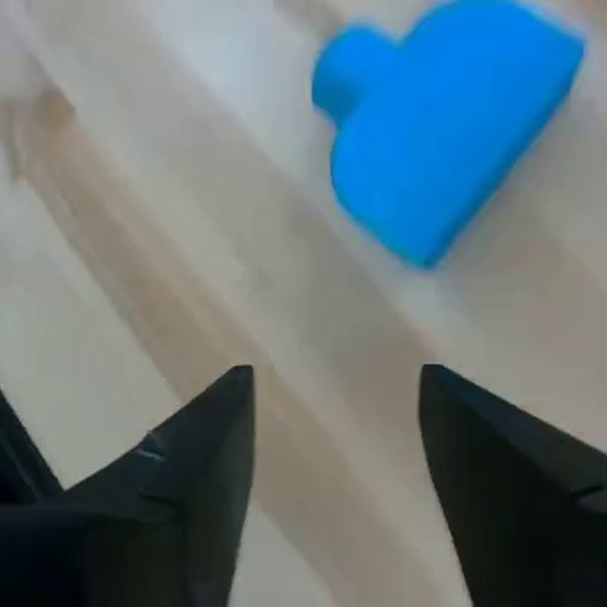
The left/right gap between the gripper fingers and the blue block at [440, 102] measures 0.9 inches to the right.
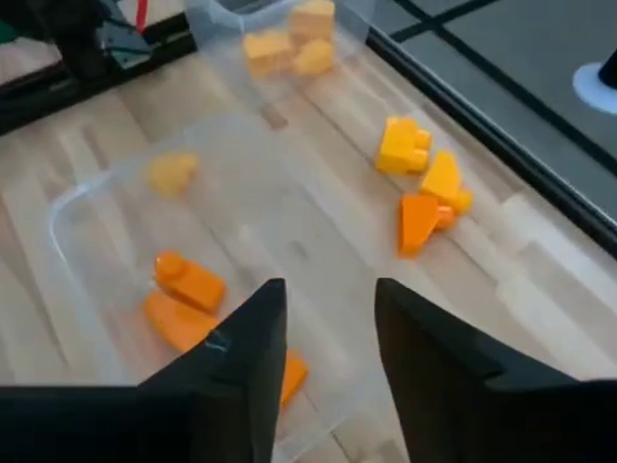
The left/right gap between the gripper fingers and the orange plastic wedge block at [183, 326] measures 4.7 inches to the left.
